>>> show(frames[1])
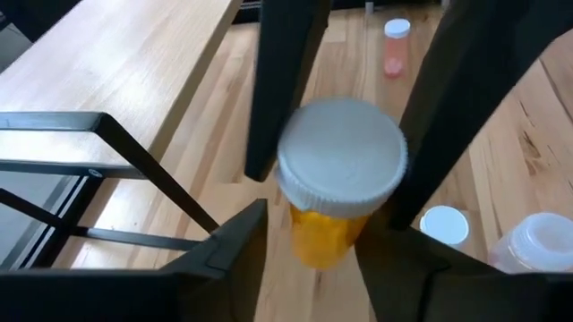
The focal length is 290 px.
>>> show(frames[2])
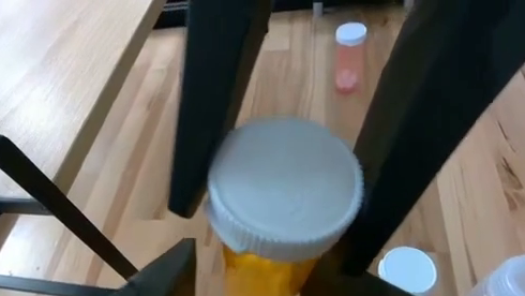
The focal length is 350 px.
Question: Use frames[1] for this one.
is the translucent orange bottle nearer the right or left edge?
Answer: right

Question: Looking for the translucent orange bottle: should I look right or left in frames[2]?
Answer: right

